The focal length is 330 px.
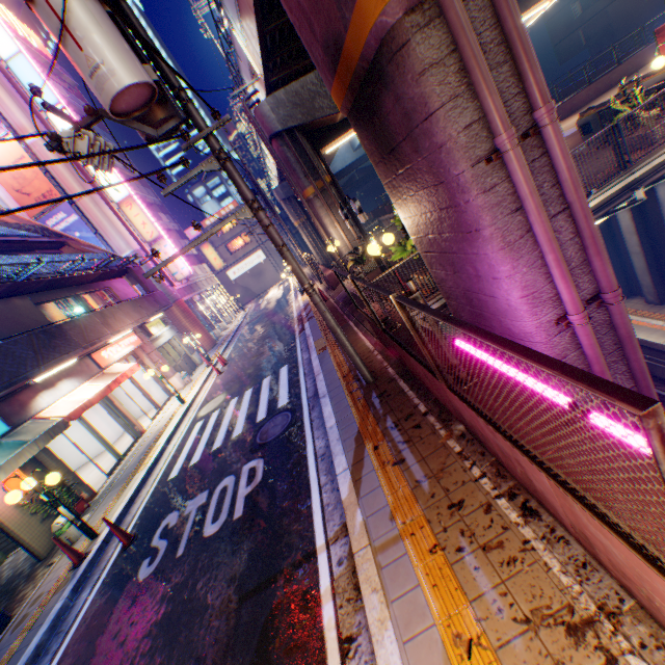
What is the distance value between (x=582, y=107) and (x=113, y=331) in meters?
31.5

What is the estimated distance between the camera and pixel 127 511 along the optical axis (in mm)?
8969

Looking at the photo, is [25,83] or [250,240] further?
[250,240]

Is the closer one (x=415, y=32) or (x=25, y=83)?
(x=415, y=32)

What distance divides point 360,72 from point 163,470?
36.7ft

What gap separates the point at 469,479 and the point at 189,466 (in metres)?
8.14

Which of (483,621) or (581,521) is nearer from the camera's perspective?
(581,521)

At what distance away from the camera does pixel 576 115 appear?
21031 mm

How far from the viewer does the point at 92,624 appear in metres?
5.77

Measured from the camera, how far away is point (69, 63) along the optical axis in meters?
63.3

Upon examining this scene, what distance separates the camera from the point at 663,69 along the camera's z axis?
1100 centimetres

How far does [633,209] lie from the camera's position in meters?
11.5

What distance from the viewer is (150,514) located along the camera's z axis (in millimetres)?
8148

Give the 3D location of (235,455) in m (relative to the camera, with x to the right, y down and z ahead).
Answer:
(-2.41, 3.06, 8.26)

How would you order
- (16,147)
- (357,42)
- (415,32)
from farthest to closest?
(16,147)
(357,42)
(415,32)

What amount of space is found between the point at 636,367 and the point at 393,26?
5616 mm

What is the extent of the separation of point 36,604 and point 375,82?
11841 millimetres

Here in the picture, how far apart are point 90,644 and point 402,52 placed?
9.70 meters

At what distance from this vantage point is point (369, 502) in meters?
4.33

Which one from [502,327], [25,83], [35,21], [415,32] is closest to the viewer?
[415,32]

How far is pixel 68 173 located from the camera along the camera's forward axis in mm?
22531

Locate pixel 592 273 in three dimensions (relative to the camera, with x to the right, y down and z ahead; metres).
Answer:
(3.55, -0.80, 4.54)

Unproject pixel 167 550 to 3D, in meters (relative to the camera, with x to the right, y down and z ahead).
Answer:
(-3.18, 4.20, 6.42)
